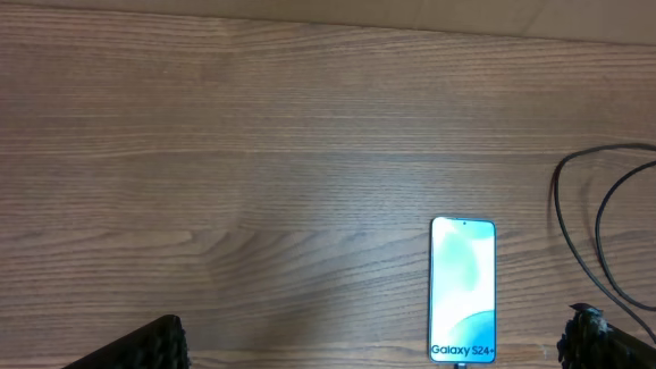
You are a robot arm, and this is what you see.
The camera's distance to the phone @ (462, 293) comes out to 41 centimetres.
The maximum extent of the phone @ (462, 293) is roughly 16 centimetres.
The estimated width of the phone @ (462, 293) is 7 centimetres.
